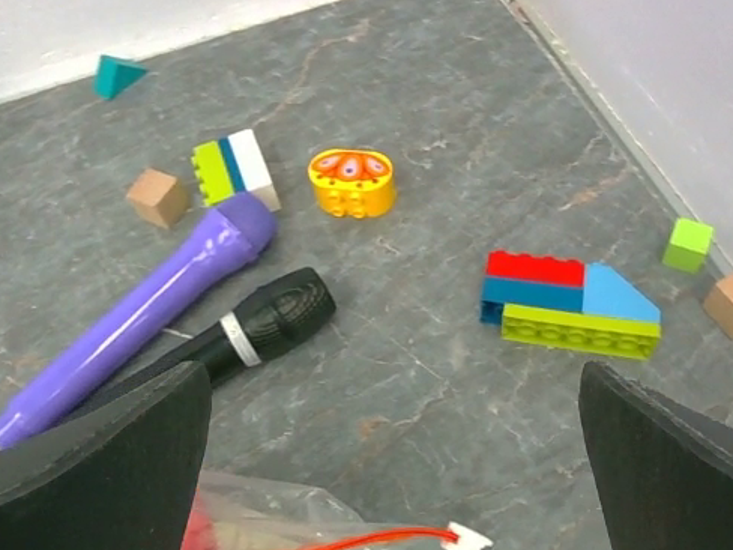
- Does pixel (289, 75) lie beyond 1.4 meters of the camera? (yes/no)
- No
- the camera and pixel (688, 229) less than 0.2 meters apart? (yes/no)
- No
- Depth of pixel (567, 301) from the viewer?
- 0.403 meters
- Compared with pixel (232, 3), is pixel (147, 196) closer to the camera? (yes/no)
- Yes
- How far is pixel (658, 176) from me, looking through this camera?
- 0.495 meters
- Find the distance between pixel (723, 104) and the camera.
- 0.433 meters
- Taking depth into account, what's the distance between pixel (567, 301) and pixel (688, 229)?
- 0.106 meters
